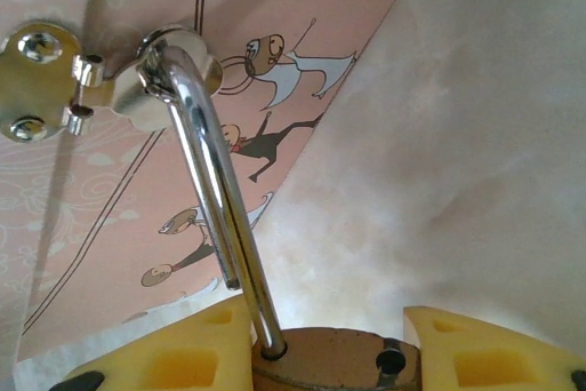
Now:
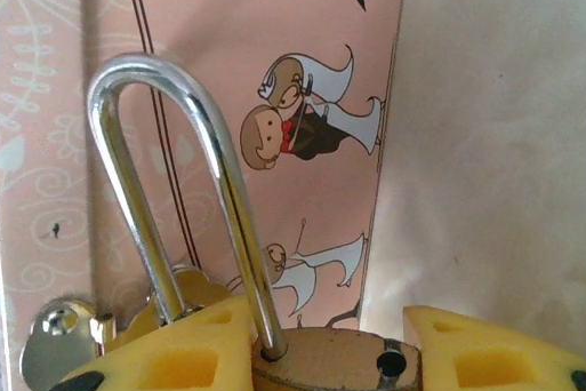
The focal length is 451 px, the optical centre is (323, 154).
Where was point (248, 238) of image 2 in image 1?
moved
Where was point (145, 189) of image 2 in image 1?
moved
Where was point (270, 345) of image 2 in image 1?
on the gripper
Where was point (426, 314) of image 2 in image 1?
on the gripper
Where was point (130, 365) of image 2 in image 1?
on the gripper
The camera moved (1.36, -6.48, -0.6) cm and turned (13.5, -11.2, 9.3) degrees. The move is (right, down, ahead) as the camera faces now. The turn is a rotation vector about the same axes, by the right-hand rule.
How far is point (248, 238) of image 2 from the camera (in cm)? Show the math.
In image 1: it moved, so can't triangulate
Depth ≈ 7.6 cm
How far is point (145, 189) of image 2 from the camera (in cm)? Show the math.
In image 1: it moved, so can't triangulate
Depth ≈ 8.4 cm
